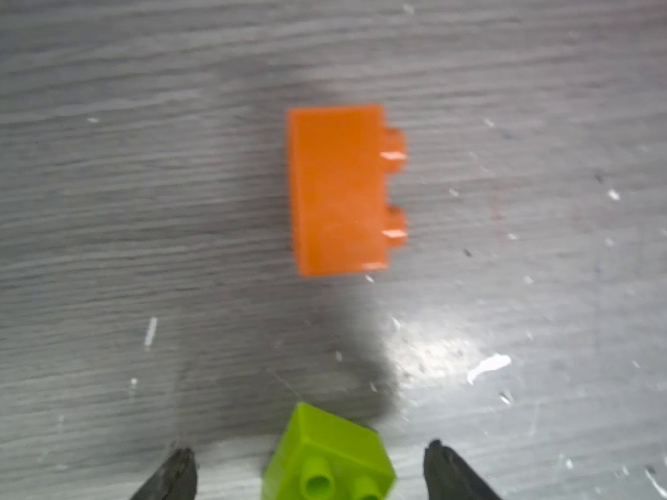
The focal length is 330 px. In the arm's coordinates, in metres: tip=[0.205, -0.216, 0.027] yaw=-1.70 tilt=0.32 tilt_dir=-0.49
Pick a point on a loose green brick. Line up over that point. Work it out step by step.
Loose green brick: pixel (324, 488)
Where the gripper would land: (306, 468)
Error right in the image: about 0.002 m
Error up in the image: about 0.006 m (measured in the arm's xy plane; from this camera angle, the point appears below the landing spot)
Image right, in the arm's axes = (cos(yaw), sin(yaw)) = (cos(-1.70), sin(-1.70)) = (-0.129, -0.992)
Image up, in the arm's axes = (-sin(yaw), cos(yaw)) = (0.992, -0.129)
Move = error right * image right + error up * image up = 0.002 * (-0.129, -0.992) + 0.006 * (0.992, -0.129) = (0.006, -0.003) m
New position = tip + move = (0.205, -0.216) + (0.006, -0.003) = (0.211, -0.219) m
Length of the move = sqrt(0.006^2 + (-0.003)^2) = 0.007 m
Lined up to begin with (within 0.02 m)? 0.007 < 0.02, so yes
